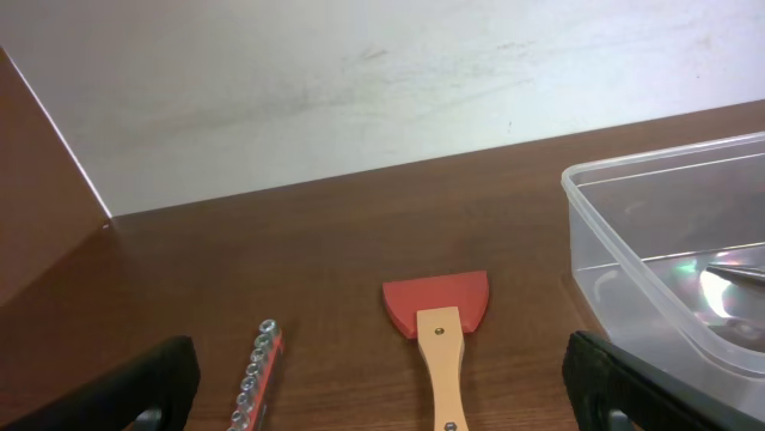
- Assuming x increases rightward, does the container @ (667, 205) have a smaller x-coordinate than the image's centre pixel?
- no
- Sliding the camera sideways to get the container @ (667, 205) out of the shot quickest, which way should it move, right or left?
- left
